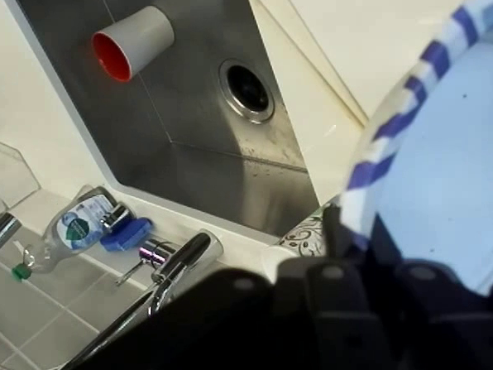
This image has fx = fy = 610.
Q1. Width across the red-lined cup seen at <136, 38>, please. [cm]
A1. About 7.8 cm

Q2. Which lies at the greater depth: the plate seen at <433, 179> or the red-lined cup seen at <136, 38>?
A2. The red-lined cup

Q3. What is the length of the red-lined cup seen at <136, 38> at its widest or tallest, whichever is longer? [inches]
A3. About 5.1 in

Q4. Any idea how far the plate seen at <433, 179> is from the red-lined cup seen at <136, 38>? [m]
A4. About 0.840 m

